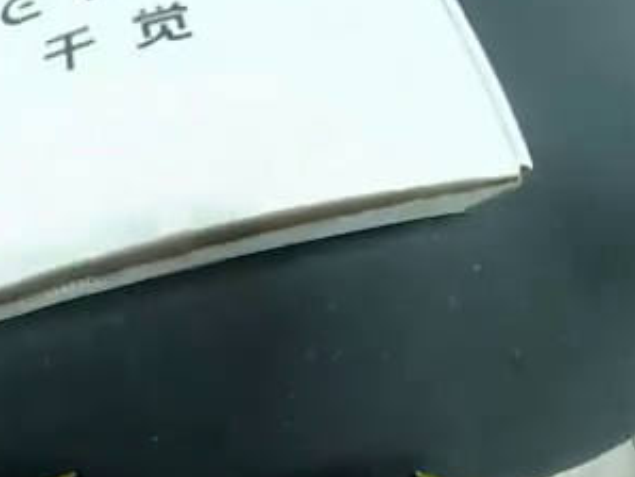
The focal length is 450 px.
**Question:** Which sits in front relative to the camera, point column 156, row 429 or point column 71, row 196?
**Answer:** Point column 71, row 196.

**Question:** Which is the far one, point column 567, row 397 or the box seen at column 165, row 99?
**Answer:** Point column 567, row 397.

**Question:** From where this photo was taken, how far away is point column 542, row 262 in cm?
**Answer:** Approximately 15.4cm.

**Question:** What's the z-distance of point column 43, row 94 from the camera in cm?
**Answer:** Approximately 8.6cm.

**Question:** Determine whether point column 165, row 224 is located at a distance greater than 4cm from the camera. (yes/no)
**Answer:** Yes.

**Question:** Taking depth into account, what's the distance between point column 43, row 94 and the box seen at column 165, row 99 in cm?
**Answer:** Approximately 2.9cm.

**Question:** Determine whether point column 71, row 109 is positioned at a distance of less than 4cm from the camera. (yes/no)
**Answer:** No.

